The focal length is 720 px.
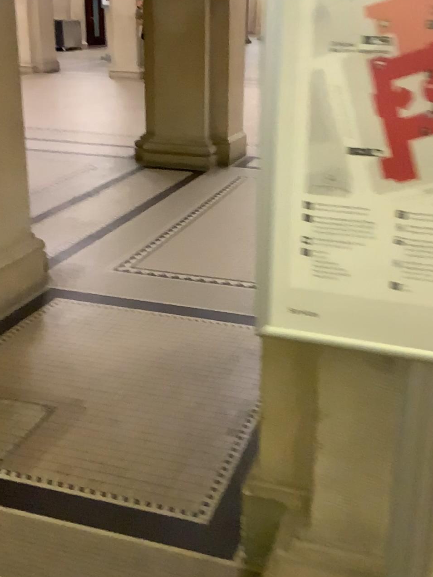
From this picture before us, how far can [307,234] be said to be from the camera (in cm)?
125

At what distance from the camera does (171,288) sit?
160 inches

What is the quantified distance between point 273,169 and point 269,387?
2.67ft

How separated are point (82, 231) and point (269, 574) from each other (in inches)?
135

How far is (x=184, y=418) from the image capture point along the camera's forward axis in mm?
2845

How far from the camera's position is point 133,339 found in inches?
137

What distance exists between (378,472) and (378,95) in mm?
959

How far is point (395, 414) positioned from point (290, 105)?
2.57 ft

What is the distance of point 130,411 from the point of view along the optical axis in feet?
9.48

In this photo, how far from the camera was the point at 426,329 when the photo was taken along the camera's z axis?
1.23m

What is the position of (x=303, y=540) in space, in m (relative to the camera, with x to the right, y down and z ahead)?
(0.22, 0.63, 1.86)

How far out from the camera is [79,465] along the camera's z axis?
2554 millimetres

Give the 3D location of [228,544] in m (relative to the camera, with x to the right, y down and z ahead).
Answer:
(0.04, 0.75, 2.19)

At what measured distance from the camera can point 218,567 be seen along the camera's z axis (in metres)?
2.11

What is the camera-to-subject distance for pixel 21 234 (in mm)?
3901

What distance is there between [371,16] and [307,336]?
22.2 inches

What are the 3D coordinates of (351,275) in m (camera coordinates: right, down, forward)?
(0.23, -0.02, 1.24)
